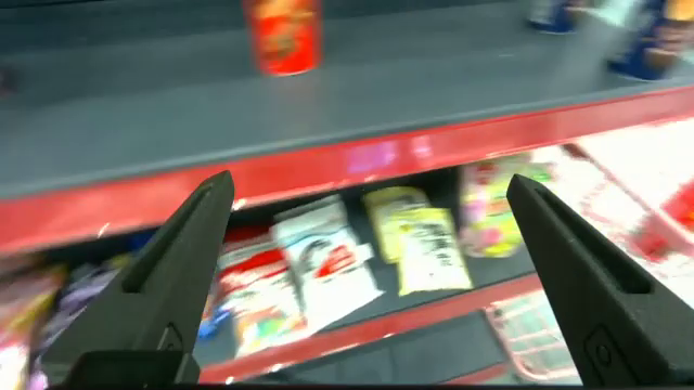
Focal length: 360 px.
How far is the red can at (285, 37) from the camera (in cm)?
42.0
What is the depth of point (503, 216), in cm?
68.2
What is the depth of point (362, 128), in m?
0.347
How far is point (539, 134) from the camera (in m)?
0.383
